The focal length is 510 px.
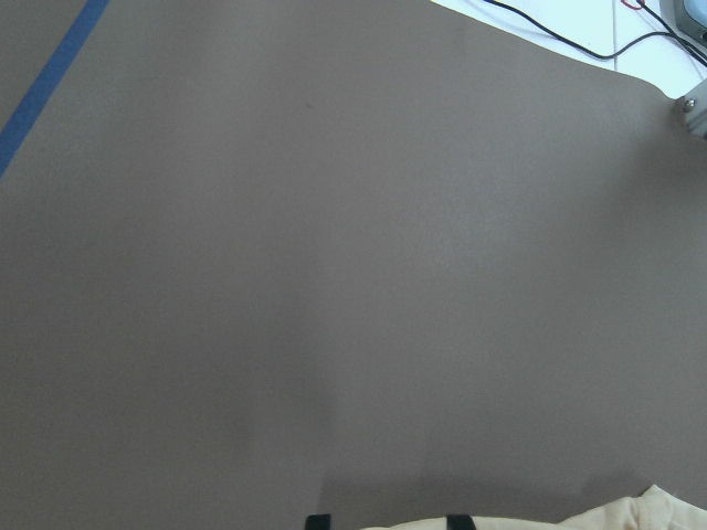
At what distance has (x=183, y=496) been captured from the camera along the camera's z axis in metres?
0.214

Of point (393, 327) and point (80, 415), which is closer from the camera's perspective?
point (80, 415)

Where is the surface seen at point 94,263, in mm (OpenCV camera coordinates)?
(-121, -2, 239)

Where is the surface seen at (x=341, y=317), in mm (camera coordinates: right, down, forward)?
(-6, 25, 262)

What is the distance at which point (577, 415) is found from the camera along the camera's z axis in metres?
0.276

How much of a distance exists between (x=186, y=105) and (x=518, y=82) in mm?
227

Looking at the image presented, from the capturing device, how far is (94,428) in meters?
0.214

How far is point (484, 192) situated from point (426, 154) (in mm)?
43

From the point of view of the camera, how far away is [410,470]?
242mm

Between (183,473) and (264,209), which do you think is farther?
(264,209)

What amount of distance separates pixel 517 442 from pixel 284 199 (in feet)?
0.576

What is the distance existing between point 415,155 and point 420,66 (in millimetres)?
72

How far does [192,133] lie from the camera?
0.914 feet

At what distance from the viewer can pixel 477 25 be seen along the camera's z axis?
0.375m

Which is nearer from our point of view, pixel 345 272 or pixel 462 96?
pixel 345 272

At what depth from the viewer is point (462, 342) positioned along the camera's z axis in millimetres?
274

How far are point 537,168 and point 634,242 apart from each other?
8.0cm

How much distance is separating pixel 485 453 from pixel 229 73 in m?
0.252

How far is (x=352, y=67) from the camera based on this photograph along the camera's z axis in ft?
1.074

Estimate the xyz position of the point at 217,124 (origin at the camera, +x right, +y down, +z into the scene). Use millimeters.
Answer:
(-76, -80, 285)

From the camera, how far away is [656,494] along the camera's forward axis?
0.270 metres

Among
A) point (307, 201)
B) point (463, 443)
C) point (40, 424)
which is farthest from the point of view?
point (307, 201)

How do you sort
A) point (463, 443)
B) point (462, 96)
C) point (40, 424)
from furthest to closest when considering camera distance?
1. point (462, 96)
2. point (463, 443)
3. point (40, 424)
